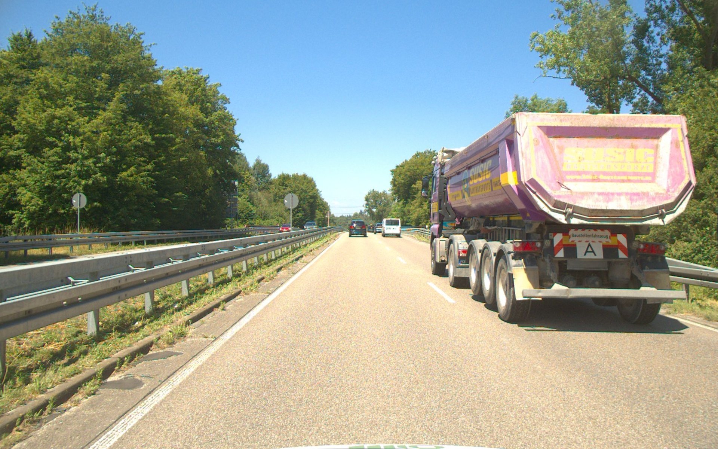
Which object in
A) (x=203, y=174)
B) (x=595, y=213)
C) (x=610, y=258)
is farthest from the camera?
(x=203, y=174)

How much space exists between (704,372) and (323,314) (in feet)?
18.7

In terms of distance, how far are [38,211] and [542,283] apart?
3452 cm

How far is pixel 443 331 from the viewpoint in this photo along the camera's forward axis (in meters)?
8.72

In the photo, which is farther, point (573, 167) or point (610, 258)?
point (610, 258)

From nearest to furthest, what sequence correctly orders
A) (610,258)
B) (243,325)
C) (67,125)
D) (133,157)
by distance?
(610,258), (243,325), (67,125), (133,157)

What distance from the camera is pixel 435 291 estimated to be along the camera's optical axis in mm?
13821

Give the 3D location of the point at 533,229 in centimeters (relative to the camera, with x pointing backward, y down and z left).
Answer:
(-974, 13, -272)

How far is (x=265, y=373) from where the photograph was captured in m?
6.19

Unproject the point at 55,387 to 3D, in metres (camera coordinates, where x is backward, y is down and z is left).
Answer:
(-5.07, 1.33, 2.60)

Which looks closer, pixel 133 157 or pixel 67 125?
pixel 67 125

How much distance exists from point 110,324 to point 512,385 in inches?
216

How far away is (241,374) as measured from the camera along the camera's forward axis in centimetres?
611

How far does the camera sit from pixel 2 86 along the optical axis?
23.6 meters

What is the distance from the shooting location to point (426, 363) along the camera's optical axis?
22.1ft

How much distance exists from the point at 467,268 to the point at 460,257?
0.79m

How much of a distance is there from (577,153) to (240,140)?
205 ft

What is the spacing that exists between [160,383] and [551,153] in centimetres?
522

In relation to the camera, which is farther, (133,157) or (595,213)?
(133,157)

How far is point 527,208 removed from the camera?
10.3m

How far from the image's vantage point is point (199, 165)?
54245 millimetres

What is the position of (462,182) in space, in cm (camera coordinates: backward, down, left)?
(-1411, -87, -228)

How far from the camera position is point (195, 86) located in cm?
5645
